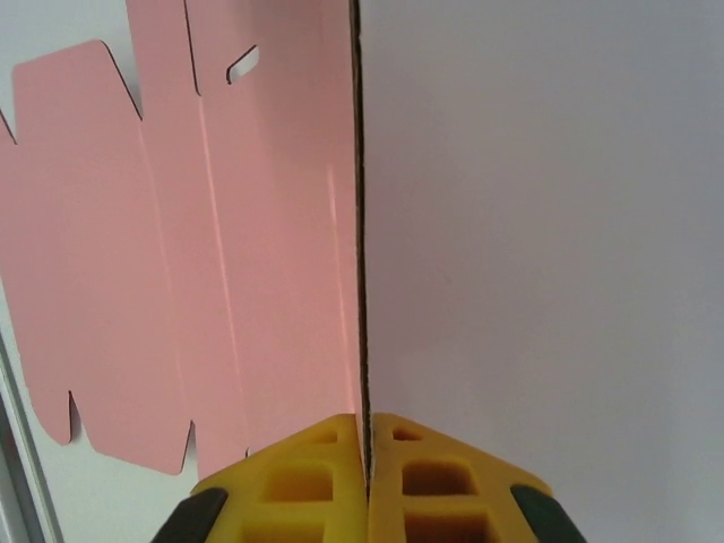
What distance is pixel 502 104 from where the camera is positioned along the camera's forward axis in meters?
0.198

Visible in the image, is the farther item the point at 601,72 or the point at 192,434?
the point at 192,434

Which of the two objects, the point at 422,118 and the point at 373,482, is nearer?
the point at 373,482

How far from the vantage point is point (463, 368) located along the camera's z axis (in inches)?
8.24

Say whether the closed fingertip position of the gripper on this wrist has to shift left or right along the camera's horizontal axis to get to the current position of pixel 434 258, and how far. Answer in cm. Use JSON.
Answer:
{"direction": "right", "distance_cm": 3.2}

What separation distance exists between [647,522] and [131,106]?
0.303 meters

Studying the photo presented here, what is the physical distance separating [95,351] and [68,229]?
0.069 metres

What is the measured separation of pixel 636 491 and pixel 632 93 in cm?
17.5

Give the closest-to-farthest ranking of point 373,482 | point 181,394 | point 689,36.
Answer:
point 373,482 < point 689,36 < point 181,394

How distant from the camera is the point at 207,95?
0.608ft

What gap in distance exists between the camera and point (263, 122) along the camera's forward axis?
0.590 ft

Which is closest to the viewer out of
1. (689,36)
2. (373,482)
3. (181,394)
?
(373,482)

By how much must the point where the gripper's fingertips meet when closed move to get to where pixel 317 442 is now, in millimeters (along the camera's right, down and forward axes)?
(-9, -5, -15)

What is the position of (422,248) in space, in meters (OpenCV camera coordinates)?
(0.028, -0.011, 0.210)

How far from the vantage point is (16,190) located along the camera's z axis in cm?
24.6

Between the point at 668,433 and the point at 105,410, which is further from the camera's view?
the point at 105,410

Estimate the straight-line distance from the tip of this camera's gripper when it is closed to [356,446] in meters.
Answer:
0.019

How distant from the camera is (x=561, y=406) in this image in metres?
0.200

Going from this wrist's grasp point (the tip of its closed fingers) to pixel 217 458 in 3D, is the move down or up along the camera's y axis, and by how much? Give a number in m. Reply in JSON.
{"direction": "down", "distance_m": 0.060}

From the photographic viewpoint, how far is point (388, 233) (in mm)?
213

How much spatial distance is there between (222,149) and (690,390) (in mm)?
226

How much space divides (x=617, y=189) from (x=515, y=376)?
0.094 meters

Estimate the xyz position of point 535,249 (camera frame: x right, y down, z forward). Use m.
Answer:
(0.077, -0.010, 0.199)

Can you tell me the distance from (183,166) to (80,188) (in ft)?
0.238

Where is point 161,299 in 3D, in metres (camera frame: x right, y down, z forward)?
(-0.101, 0.014, 0.219)

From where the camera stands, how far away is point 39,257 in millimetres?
250

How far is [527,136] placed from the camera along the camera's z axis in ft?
0.645
